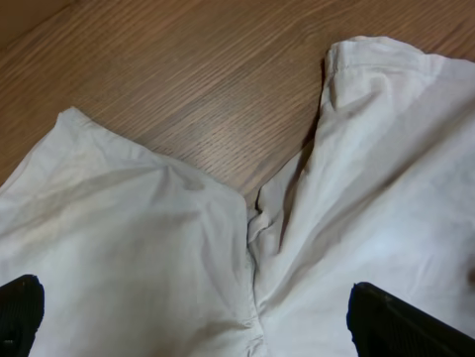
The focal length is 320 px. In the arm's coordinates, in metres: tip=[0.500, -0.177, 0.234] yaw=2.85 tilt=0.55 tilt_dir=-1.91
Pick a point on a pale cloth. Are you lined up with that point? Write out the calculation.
Pale cloth: at (108, 219)
Spot straight below the gripper: (190, 233)
Gap right in the picture ≈ -0.086 m
Gap up in the picture ≈ 0.014 m
Picture right, in the arm's axes = (cos(yaw), sin(yaw)) = (cos(2.85), sin(2.85)) = (-0.958, 0.287)
Picture up, in the arm's axes = (-sin(yaw), cos(yaw)) = (-0.287, -0.958)
Move = gap right · picture right + gap up · picture up = -0.086 · (-0.958, 0.287) + 0.014 · (-0.287, -0.958) = (0.078, -0.038) m
New position = tip + move = (0.500, -0.177) + (0.078, -0.038) = (0.578, -0.215) m
Length of the move = √(0.078² + (-0.038)²) = 0.087 m
Lined up (within 0.02 m)? 0.087 ≥ 0.02, so no
